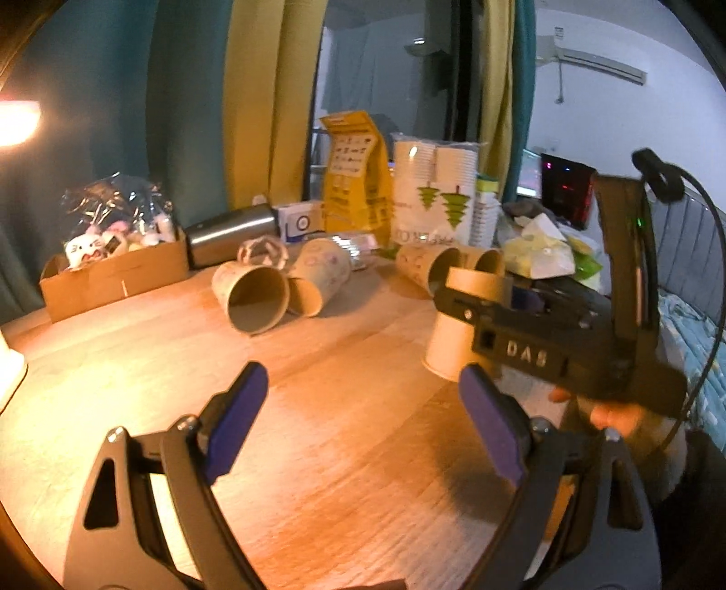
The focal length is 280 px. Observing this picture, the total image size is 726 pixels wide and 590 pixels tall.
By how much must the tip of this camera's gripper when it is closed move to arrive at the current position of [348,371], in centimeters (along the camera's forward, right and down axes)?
(11.0, -1.1, 3.3)

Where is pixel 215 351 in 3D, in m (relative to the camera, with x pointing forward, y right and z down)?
(0.242, -0.142, 0.055)

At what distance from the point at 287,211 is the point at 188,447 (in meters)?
0.492

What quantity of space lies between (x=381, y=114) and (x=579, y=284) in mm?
1309

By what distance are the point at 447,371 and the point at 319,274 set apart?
0.174 m

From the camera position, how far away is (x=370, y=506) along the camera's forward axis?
5.19 inches

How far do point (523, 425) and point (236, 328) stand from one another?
254 mm

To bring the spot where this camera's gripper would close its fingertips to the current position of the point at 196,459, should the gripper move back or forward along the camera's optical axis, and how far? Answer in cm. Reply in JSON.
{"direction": "back", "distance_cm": 7.2}

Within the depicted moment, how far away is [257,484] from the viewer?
13.7cm

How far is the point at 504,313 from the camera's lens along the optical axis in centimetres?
13.3

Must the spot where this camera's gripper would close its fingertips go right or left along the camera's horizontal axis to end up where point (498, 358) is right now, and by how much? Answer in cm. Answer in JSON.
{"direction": "right", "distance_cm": 6.6}

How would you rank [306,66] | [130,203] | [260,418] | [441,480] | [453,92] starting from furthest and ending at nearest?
1. [453,92]
2. [306,66]
3. [130,203]
4. [260,418]
5. [441,480]

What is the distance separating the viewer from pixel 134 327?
249mm

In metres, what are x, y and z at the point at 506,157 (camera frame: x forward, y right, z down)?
(0.983, 0.633, -0.597)

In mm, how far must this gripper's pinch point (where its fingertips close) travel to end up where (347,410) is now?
89

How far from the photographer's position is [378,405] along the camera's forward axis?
20.8cm

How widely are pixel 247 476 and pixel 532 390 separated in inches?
9.91

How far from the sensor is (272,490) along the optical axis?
0.135 metres

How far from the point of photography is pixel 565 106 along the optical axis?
129.2cm

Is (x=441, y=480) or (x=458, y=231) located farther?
(x=458, y=231)

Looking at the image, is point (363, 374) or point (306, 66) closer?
point (363, 374)

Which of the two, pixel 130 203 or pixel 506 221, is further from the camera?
pixel 506 221

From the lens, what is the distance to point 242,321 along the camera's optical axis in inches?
11.01

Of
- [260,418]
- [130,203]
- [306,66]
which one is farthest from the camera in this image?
[306,66]

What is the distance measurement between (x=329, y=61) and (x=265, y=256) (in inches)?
66.23

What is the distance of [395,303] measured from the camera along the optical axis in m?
0.354

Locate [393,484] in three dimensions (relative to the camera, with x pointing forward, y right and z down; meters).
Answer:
(0.147, 0.021, 0.121)
